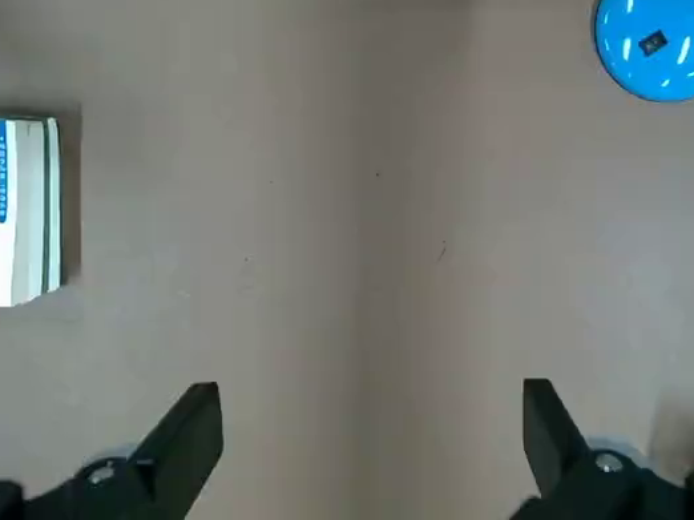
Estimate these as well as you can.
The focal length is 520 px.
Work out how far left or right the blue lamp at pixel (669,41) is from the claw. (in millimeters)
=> right by 247
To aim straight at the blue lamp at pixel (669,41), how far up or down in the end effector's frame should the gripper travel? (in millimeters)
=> up by 164
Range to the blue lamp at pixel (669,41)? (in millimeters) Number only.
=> 464
